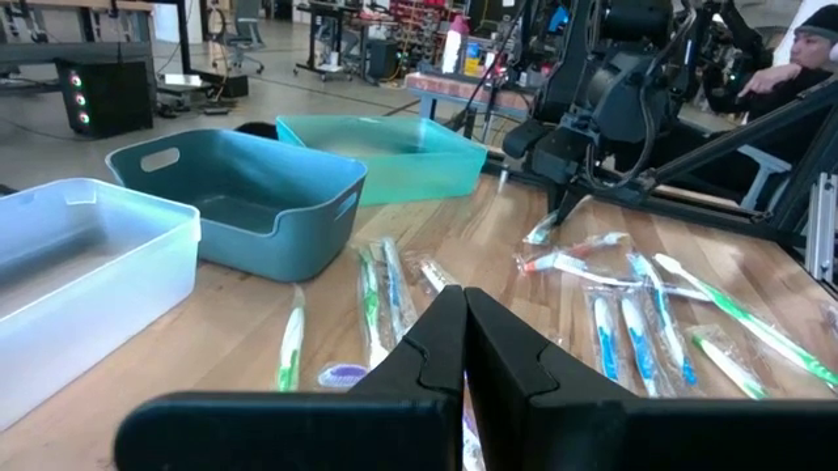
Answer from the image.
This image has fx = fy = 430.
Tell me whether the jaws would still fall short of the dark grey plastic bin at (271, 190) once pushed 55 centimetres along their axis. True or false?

false

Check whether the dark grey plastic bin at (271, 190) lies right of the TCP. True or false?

false

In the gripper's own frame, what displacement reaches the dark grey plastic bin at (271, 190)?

18.0 centimetres left, 5.6 centimetres down, 37.0 centimetres forward

